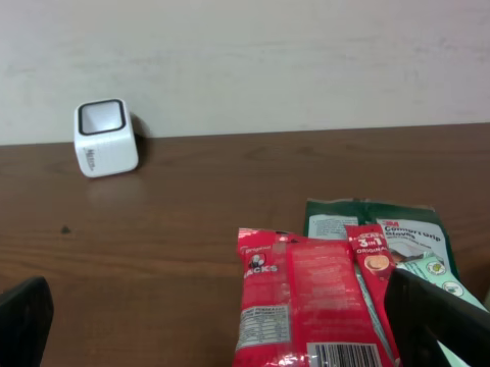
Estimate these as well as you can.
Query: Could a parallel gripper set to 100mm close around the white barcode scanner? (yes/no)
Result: yes
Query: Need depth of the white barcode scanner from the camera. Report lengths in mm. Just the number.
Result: 481
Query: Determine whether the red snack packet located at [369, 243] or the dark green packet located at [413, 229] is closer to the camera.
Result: red snack packet
